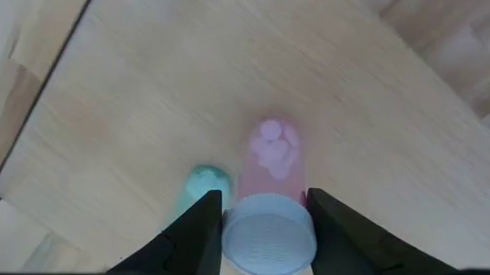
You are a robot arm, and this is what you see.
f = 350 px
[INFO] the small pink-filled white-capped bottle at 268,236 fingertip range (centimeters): 2
